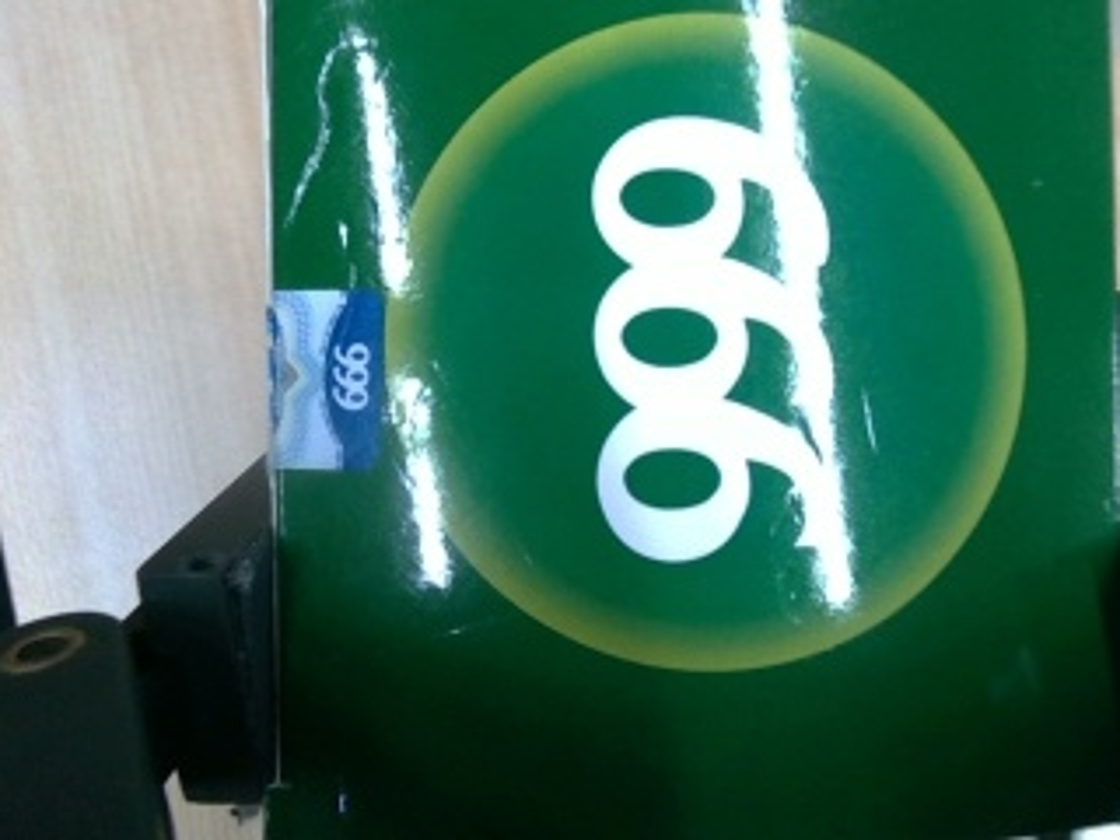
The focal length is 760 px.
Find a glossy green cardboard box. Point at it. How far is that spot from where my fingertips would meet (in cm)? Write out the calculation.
Where the fingertips would meet: at (667, 463), depth: about 11.2 cm
Glossy green cardboard box: at (694, 309), depth: about 5.7 cm
Forward = object depth - fingertip depth = 5.7 - 11.2 = -5.5 cm
Right of the fingertips: about -0.2 cm
Down from the fingertips: about -1.5 cm
Straight-line distance = sqrt(forward^2 + right^2 + down^2) = sqrt((-5.5)^2 + (-0.2)^2 + (-1.5)^2) = 5.7 cm
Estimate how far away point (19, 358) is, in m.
0.202
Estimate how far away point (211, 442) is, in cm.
20.8
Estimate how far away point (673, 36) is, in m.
0.057
